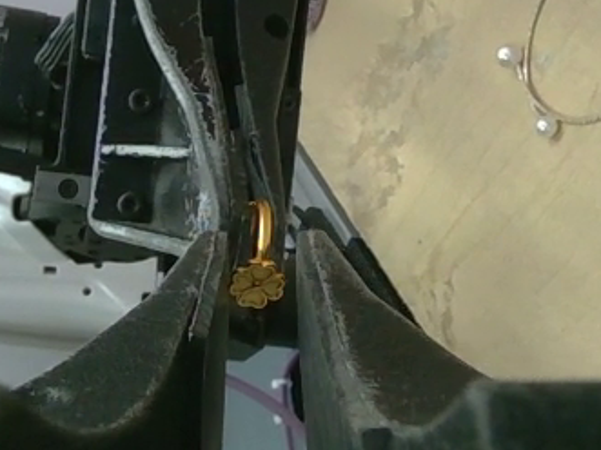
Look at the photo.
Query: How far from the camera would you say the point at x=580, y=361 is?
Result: 38.3 cm
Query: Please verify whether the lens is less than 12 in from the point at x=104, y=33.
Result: Yes
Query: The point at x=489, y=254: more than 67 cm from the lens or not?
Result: No
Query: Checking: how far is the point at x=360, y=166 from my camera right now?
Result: 61.3 cm
